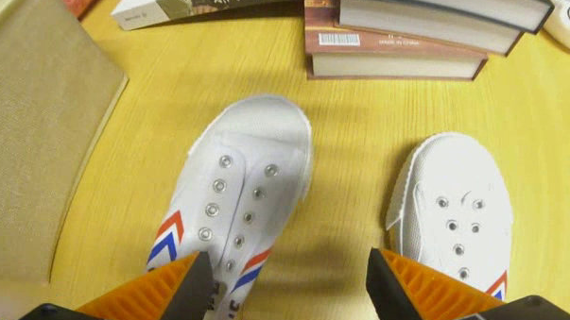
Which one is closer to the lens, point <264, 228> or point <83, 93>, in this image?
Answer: Point <264, 228>.
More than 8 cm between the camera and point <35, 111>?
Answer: Yep.
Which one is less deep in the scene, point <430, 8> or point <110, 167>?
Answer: Point <430, 8>.
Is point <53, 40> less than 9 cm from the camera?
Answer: Nope.
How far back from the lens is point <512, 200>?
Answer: 20.4 cm.
